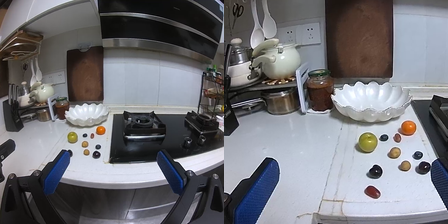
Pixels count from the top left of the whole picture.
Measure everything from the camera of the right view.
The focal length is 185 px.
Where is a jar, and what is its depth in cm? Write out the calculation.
Location: (320, 94)
Opposite edges: (307, 90), (333, 90)
Size in pixels = 333 - 307 = 26 px
True size ≈ 9.6 cm
Depth = focal length · true size / size in pixels = 185 · 9.6 / 26 = 68.3 cm
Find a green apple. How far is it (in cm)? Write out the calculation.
Location: (367, 141)
Opposite edges: (368, 132), (368, 152)
Size in pixels = 152 - 132 = 20 px
True size ≈ 5.0 cm
Depth = focal length · true size / size in pixels = 185 · 5.0 / 20 = 46.2 cm
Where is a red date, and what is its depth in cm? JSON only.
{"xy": [372, 192], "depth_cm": 32.2}
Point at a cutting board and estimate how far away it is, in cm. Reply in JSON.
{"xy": [359, 31], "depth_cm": 68.3}
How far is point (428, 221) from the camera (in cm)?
28.2
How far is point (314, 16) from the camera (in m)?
0.69
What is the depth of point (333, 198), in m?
0.32
